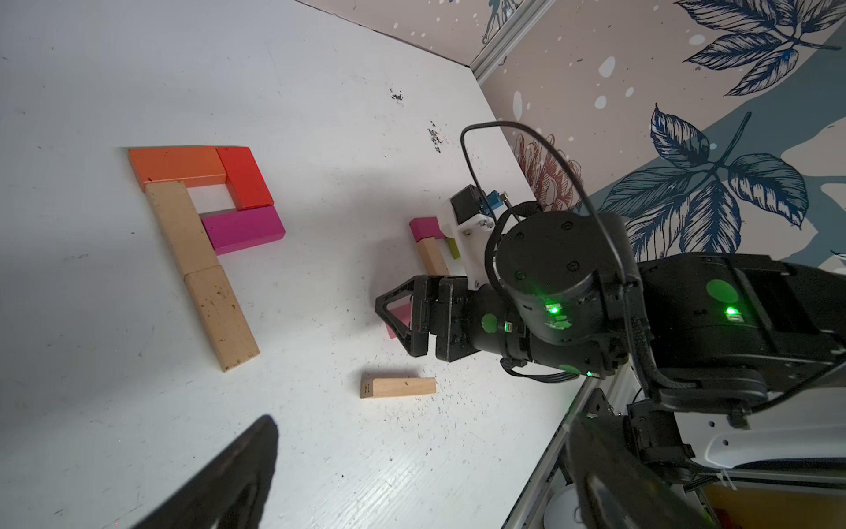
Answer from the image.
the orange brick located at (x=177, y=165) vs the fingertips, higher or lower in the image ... higher
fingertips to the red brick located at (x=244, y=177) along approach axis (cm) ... 22.0
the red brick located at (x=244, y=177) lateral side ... left
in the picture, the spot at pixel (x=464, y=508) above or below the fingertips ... below
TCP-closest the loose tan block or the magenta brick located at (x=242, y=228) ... loose tan block
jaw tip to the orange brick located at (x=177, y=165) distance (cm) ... 28.3
